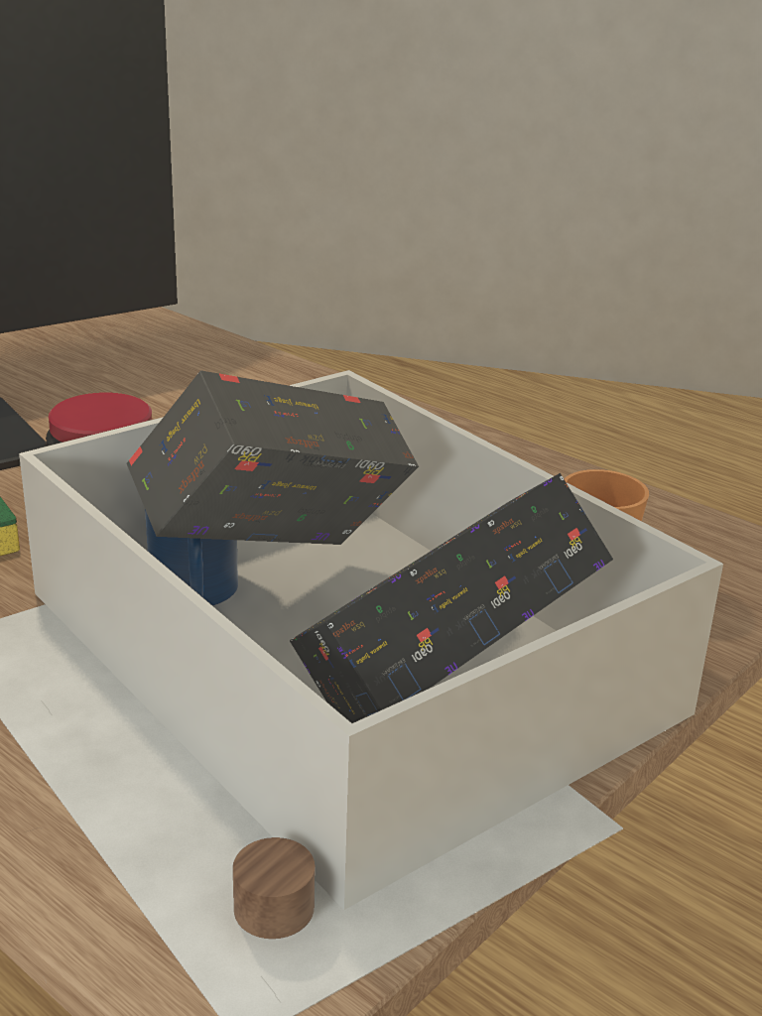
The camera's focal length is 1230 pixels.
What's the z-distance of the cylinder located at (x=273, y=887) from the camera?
~25.5 inches
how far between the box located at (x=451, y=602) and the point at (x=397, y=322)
~108.4 inches
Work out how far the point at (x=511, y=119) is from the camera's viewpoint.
~122.6 inches
